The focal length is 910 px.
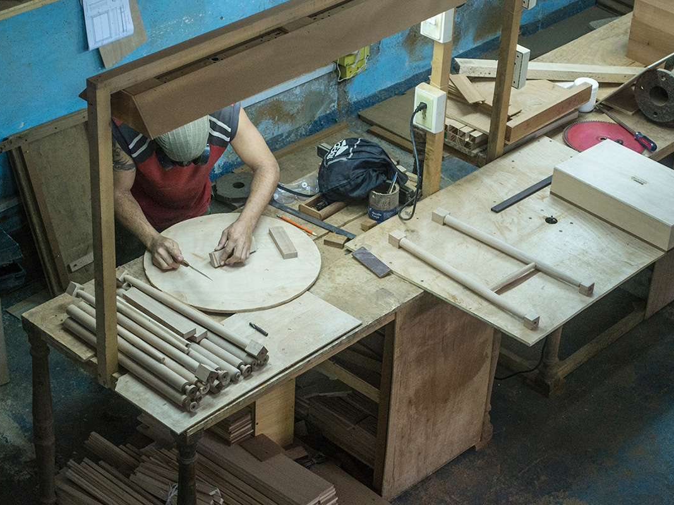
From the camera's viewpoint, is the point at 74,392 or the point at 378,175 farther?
the point at 74,392

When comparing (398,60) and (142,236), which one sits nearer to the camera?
(142,236)

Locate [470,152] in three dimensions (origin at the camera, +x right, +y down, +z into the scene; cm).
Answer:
(64, -48, 441)

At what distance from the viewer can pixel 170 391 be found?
300cm

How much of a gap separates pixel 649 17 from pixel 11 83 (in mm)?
3562

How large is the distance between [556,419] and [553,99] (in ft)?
5.40

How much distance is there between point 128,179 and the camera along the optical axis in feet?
13.7

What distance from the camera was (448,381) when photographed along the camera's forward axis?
415 cm

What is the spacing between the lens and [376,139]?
22.3ft

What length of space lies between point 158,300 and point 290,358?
1.91 ft

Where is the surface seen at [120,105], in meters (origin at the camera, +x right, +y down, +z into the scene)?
(-0.63, -0.43, 2.65)

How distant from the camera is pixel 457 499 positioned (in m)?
4.32

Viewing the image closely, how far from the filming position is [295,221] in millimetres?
4052

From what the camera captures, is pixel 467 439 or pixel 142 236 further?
pixel 467 439

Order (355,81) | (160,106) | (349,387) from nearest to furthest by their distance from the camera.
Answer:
1. (160,106)
2. (349,387)
3. (355,81)

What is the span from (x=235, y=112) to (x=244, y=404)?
173 cm

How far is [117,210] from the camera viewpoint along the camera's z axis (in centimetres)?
398

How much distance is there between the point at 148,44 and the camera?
216 inches

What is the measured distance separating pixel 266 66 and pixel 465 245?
1.35m

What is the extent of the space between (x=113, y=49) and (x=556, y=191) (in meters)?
2.76

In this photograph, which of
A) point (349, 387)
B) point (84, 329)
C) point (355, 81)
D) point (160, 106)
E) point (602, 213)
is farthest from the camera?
point (355, 81)

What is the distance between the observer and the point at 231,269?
3.64 m

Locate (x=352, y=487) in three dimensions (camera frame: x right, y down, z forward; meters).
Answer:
(0.07, 1.07, 4.13)
